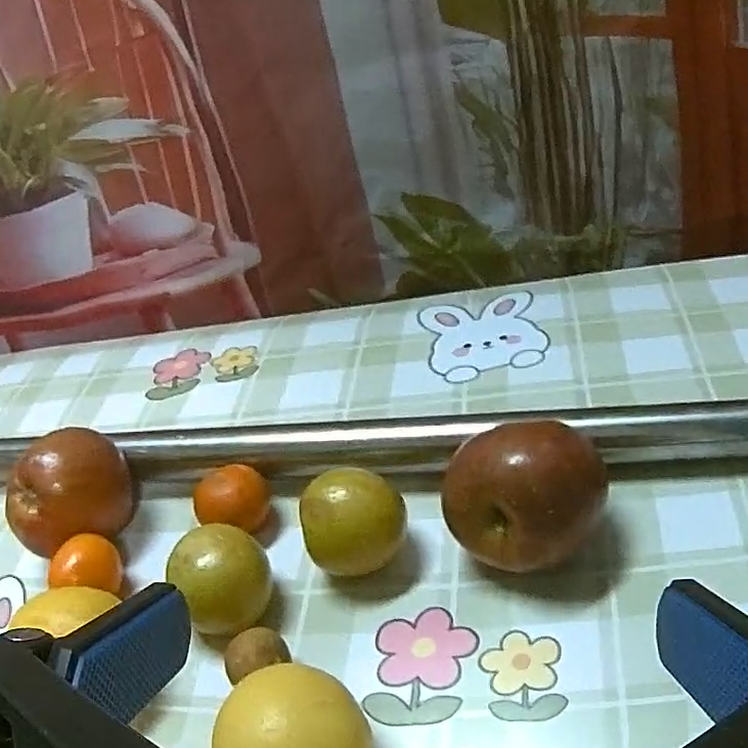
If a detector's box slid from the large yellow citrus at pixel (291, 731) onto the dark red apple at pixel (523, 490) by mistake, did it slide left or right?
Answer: Right.
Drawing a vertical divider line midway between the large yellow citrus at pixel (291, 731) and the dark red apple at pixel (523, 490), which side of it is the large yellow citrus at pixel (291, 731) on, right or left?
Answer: Left.
